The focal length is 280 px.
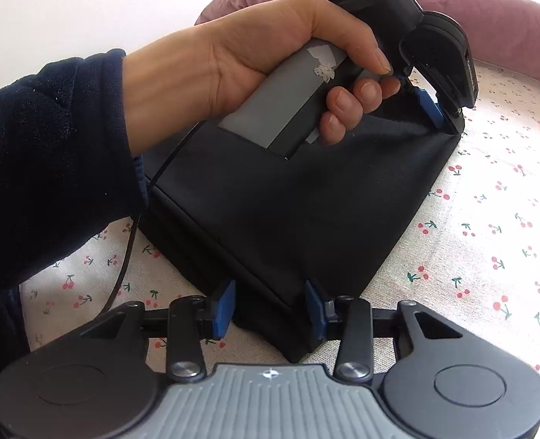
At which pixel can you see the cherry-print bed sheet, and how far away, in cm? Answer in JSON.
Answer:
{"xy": [508, 227], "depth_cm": 15.7}

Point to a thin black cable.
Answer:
(132, 235)

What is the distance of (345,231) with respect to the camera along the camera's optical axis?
6.43 inches

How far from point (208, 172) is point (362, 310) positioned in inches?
7.08

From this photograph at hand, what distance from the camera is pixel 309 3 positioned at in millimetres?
116

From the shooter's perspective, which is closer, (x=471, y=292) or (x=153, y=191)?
(x=471, y=292)

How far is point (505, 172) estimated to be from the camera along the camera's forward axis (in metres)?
0.191

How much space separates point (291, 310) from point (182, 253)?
0.094 m

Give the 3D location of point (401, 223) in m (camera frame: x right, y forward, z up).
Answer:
(0.085, 0.172, -0.003)

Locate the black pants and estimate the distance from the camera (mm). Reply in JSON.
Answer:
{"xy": [287, 204], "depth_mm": 183}

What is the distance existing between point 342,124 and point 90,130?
0.453 ft

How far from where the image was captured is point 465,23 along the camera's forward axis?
32.5cm

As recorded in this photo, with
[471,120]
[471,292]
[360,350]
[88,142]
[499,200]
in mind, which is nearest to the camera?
[360,350]

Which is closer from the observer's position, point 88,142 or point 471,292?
point 88,142

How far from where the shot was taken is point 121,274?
19.4cm

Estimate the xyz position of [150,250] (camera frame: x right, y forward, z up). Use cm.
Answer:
(-9.3, 20.8, -2.4)

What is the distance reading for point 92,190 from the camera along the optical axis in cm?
12.8

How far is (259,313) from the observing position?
0.473ft

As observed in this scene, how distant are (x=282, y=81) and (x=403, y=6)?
0.085 metres

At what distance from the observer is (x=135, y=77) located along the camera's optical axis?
122 millimetres
